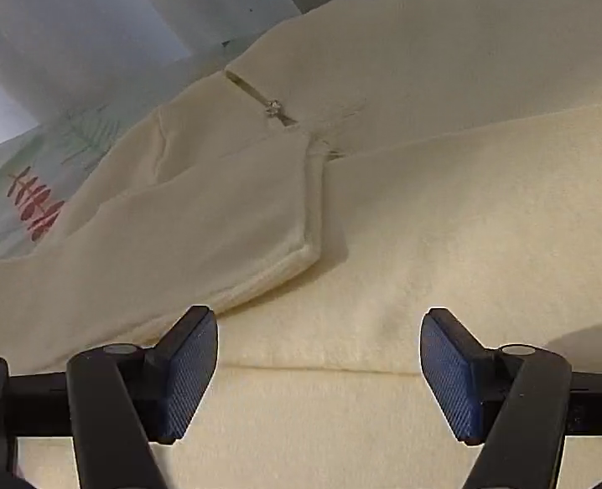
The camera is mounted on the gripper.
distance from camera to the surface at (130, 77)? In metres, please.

Roughly 0.457 metres from the viewpoint.

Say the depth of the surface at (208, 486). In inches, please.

The depth is 8.4 inches.

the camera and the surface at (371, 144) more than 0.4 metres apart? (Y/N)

N

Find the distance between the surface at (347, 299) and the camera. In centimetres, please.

23.0 centimetres from the camera.

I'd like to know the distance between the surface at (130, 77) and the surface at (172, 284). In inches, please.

Estimated: 9.6 inches.

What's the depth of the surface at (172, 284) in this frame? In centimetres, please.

I'd estimate 27.6 centimetres.

